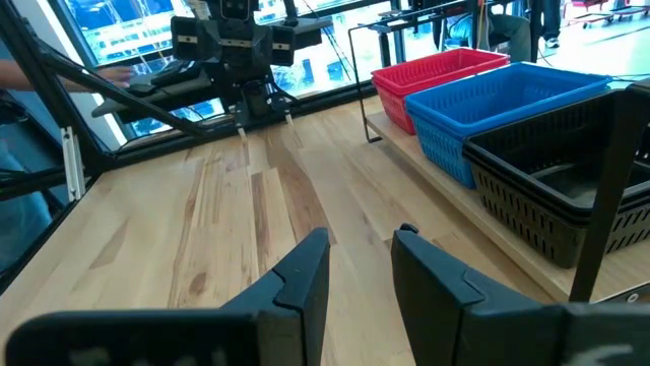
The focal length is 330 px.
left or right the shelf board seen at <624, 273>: Right
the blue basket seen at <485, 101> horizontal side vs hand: Right
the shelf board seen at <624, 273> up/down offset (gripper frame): Down 3 inches
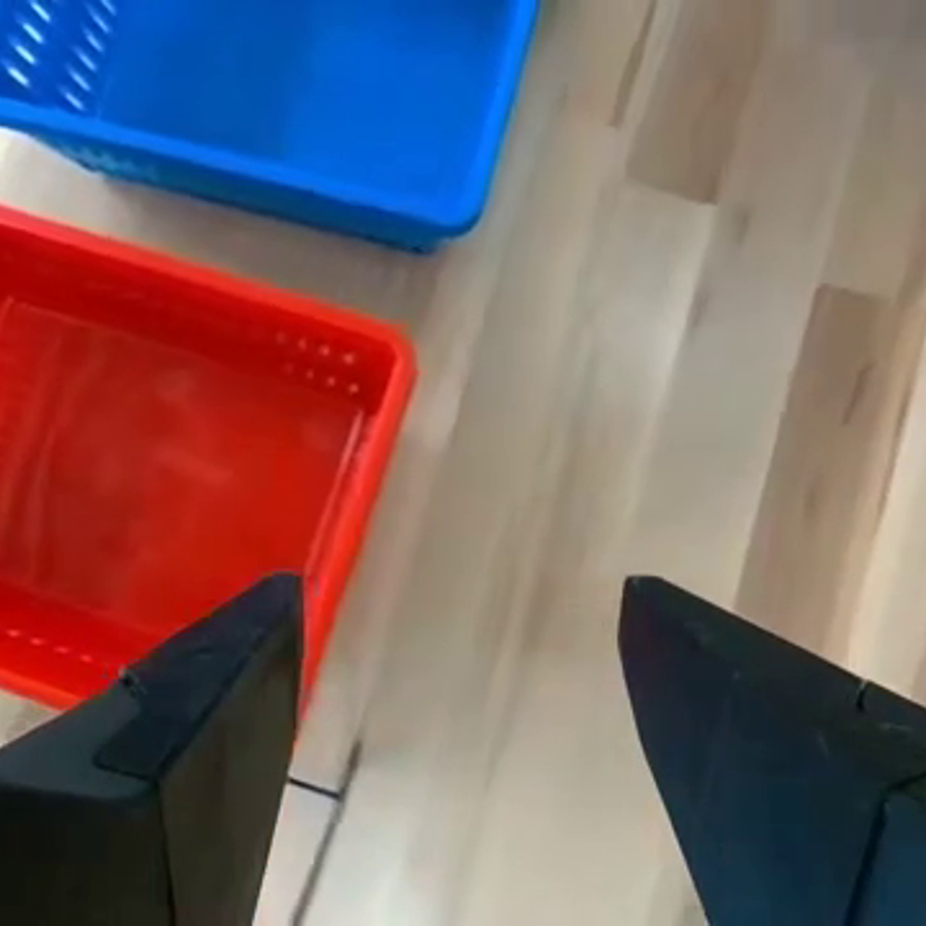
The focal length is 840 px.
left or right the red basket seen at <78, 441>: Left
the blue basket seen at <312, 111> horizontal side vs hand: Left
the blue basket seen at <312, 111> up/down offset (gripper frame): Up 3 inches
